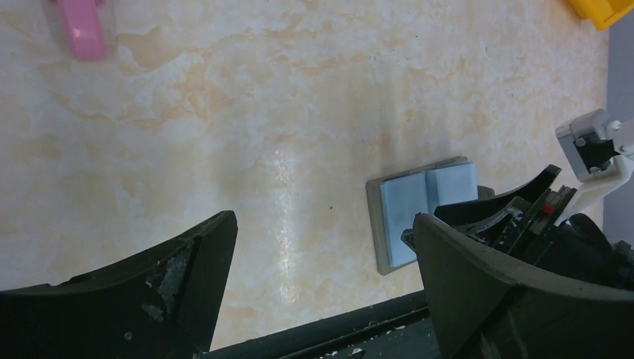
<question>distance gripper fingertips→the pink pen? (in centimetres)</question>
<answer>About 19.0 centimeters.</answer>
